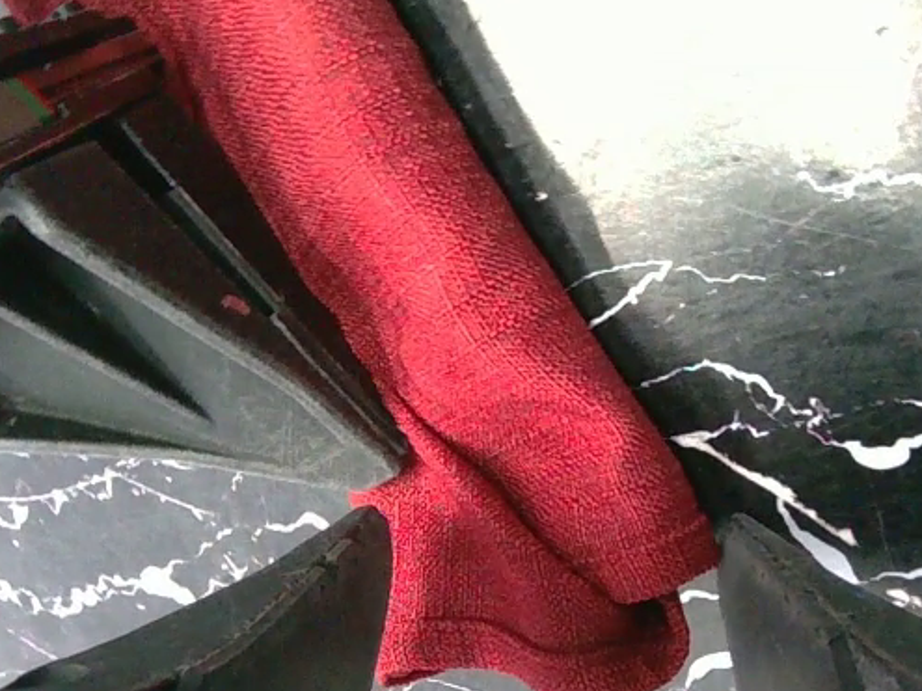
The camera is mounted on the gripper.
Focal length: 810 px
Need depth of the red cloth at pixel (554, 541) from the camera. I need it in centimetres. A rough figure will do. Tell me briefly. I'd say 15 centimeters.
